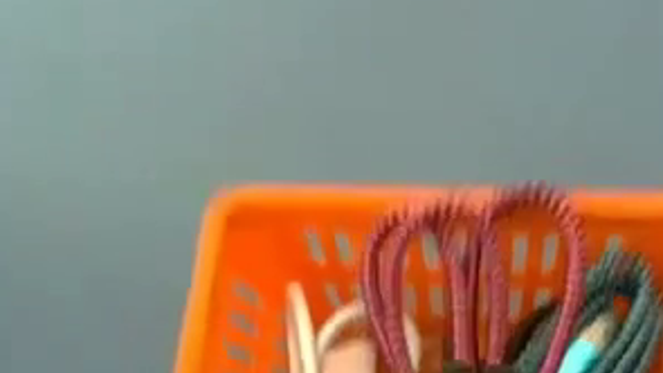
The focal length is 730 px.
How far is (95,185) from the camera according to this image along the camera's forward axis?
0.259 m

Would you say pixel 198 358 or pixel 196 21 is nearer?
pixel 198 358

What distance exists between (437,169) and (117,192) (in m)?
0.108

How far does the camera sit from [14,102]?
0.926ft

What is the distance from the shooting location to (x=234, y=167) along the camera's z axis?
0.252 metres

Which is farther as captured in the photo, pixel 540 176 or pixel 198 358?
pixel 540 176

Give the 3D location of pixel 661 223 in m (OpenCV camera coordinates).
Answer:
(0.075, 0.008, 0.158)

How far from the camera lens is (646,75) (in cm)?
23.7

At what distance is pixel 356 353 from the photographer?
0.592 feet

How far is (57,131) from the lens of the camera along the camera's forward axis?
273 mm

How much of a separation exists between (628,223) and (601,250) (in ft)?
0.034

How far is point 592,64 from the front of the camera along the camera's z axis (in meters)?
0.243

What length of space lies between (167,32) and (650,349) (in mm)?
204

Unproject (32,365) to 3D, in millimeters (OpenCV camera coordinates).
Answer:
(-93, 57, 234)

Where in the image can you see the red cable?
(473,273)

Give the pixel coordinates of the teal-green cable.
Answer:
[607, 342]

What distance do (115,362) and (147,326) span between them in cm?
1.4

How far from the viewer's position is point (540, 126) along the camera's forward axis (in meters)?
0.236
